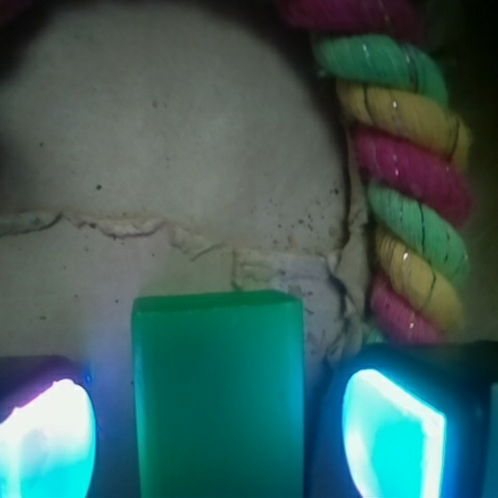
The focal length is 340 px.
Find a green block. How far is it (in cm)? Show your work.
Pixel: (218, 357)
Opposite edges: (136, 397), (303, 393)
Apparent size = sqrt((303 - 136)^2 + (397 - 393)^2) = 167 px
Actual size ≈ 3.0 cm
Depth = focal length * actual size / apparent size = 340 * 3.0 / 167 = 6.1 cm
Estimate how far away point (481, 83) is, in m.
0.079
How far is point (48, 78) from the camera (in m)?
0.064
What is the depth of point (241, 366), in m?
0.059
